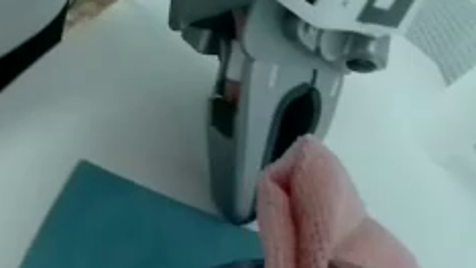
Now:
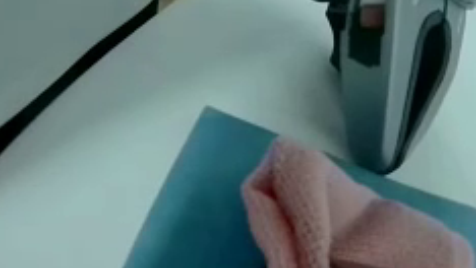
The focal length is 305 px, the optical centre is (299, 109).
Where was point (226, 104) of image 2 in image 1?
[101, 156]
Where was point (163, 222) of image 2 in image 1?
[38, 267]
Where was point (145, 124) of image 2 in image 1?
[30, 171]
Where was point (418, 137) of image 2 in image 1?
hidden
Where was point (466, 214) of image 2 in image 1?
hidden
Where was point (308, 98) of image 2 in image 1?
[189, 143]
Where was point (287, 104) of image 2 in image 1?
[167, 150]
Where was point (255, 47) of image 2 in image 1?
[146, 87]
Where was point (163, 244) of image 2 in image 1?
out of view
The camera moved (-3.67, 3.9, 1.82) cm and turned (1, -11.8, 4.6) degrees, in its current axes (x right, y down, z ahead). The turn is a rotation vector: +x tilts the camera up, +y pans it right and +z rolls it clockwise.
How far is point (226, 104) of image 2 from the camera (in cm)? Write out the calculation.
In image 1: (101, 156)
Lens distortion: too large to triangulate
Estimated depth ≈ 16.8 cm
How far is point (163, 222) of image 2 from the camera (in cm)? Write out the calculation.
In image 1: (38, 267)
Lens distortion: too large to triangulate
Estimated depth ≈ 10.5 cm
